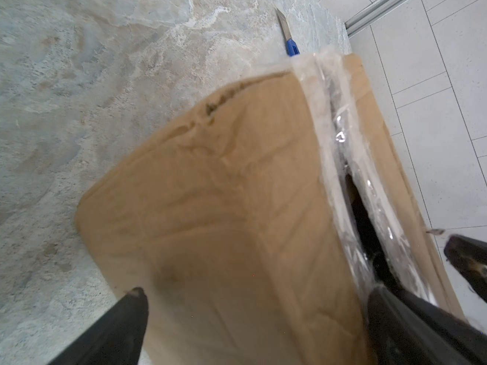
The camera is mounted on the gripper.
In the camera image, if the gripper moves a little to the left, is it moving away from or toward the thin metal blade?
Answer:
Away from
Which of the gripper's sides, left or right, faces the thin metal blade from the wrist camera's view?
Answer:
Right
